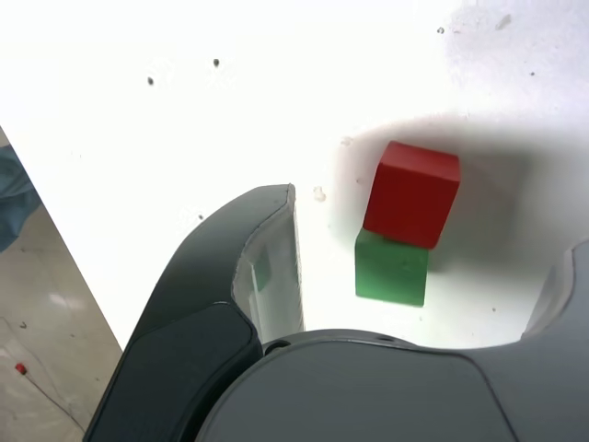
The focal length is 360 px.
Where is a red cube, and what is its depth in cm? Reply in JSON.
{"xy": [416, 184], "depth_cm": 17.8}
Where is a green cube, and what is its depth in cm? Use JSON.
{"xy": [391, 269], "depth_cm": 20.3}
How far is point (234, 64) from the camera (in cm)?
22.8
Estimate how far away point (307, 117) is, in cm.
22.5
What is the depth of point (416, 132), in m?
0.205
